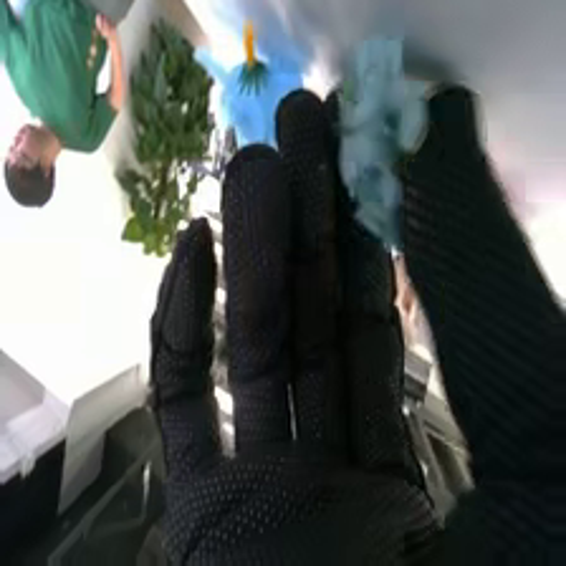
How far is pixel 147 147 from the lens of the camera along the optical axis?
2.669 m

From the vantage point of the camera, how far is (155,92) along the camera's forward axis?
262.9 cm

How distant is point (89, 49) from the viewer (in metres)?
1.575

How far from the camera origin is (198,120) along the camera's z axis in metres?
2.877

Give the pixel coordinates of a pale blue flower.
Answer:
[377, 140]

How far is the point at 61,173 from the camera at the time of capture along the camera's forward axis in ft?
8.417

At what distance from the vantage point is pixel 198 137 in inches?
113.66
